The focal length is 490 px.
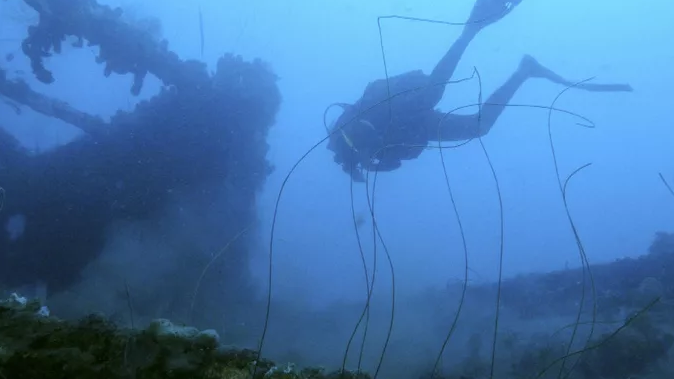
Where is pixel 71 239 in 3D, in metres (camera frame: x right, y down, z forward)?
(-4.80, 0.89, 8.98)

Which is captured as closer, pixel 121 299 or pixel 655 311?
pixel 655 311

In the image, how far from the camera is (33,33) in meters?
10.9

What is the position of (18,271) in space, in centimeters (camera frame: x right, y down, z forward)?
(-554, 142, 869)

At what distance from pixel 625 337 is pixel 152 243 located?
8.02 metres

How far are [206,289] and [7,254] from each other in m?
3.51

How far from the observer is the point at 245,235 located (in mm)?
11552

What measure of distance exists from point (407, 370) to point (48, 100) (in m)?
9.98

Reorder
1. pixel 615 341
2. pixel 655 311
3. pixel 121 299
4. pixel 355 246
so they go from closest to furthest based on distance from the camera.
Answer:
pixel 615 341, pixel 655 311, pixel 121 299, pixel 355 246

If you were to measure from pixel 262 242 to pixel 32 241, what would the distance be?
20.0 feet

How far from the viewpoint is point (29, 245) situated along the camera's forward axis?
28.9 ft

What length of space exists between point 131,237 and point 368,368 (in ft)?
16.9

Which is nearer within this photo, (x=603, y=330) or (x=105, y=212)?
(x=603, y=330)

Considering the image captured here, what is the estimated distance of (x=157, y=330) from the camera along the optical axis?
2.29 meters

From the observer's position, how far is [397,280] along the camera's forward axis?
22.8 m

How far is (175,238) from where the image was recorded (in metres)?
10.0

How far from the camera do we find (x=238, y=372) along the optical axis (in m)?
2.20

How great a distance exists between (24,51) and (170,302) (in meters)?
6.56

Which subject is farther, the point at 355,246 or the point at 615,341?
the point at 355,246

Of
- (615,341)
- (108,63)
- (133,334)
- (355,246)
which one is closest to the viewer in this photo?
(133,334)

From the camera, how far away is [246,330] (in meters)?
9.56

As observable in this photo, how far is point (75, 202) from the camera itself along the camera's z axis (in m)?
9.17

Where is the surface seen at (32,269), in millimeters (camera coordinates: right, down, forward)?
(-5342, 1392, 8758)
